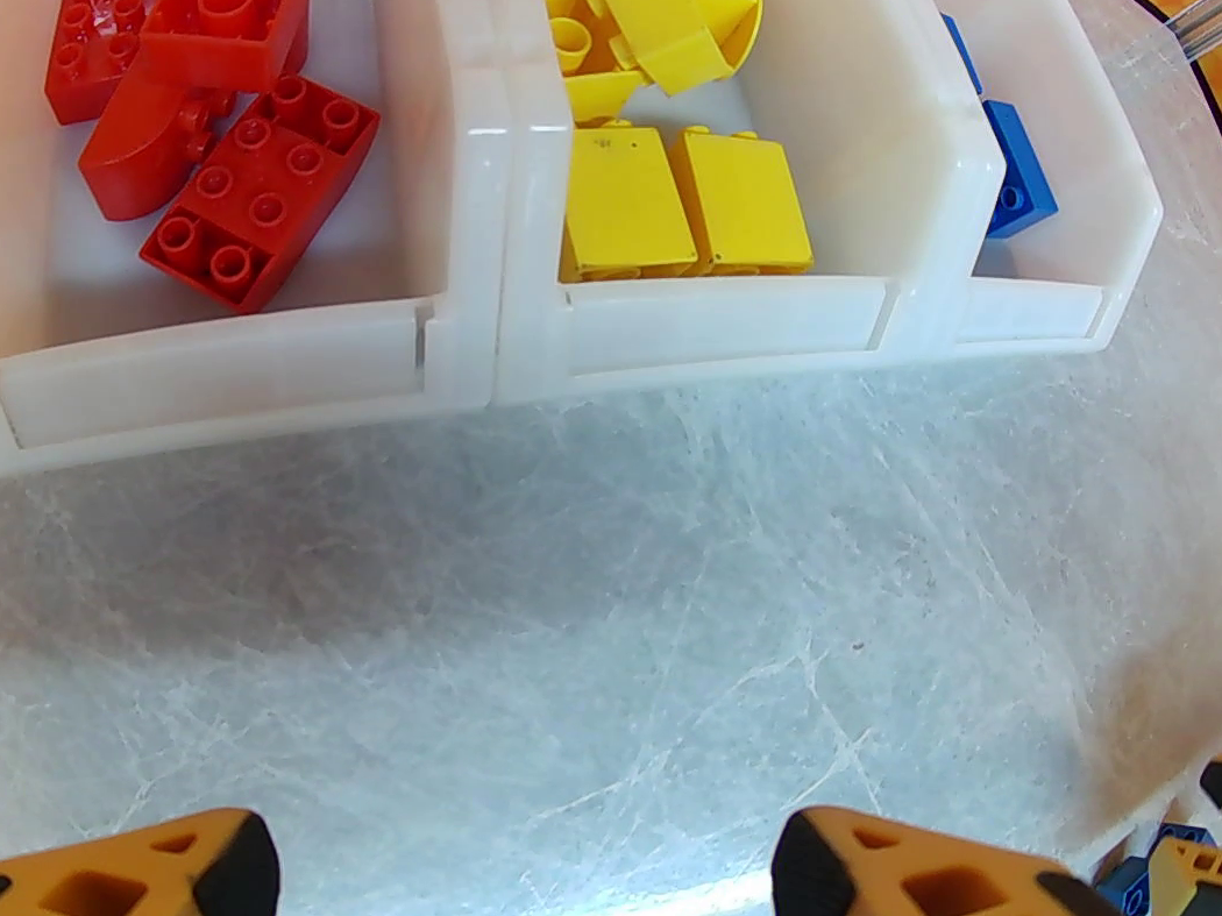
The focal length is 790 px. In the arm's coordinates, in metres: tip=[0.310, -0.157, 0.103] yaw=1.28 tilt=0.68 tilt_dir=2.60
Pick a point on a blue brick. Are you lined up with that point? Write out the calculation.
Blue brick: at (1024, 203)
Going straight down, the gripper lands at: (386, 710)
Offset right in the image: about 0.219 m
Offset up in the image: about 0.160 m
Image right, in the arm's axes = (cos(yaw), sin(yaw)) = (cos(1.28), sin(1.28)) = (0.287, 0.958)
Image up, in the arm's axes = (-sin(yaw), cos(yaw)) = (-0.958, 0.287)
Move = offset right * image right + offset up * image up = 0.219 * (0.287, 0.958) + 0.160 * (-0.958, 0.287) = (-0.090, 0.256) m
Goal = tip + move = (0.310, -0.157) + (-0.090, 0.256) = (0.220, 0.099) m
Length of the move = sqrt((-0.090)^2 + 0.256^2) = 0.271 m
Lined up (within 0.02 m)? 0.271 >= 0.02, so no
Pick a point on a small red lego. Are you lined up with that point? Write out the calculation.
Small red lego: at (222, 25)
Going straight down, the gripper lands at: (386, 710)
Offset right in the image: about -0.049 m
Offset up in the image: about 0.148 m
Image right, in the arm's axes = (cos(yaw), sin(yaw)) = (cos(1.28), sin(1.28)) = (0.287, 0.958)
Image up, in the arm's axes = (-sin(yaw), cos(yaw)) = (-0.958, 0.287)
Move = offset right * image right + offset up * image up = -0.049 * (0.287, 0.958) + 0.148 * (-0.958, 0.287) = (-0.156, -0.004) m
Goal = tip + move = (0.310, -0.157) + (-0.156, -0.004) = (0.154, -0.161) m
Length of the move = sqrt((-0.156)^2 + (-0.004)^2) = 0.156 m
Lined up (within 0.02 m)? 0.156 >= 0.02, so no
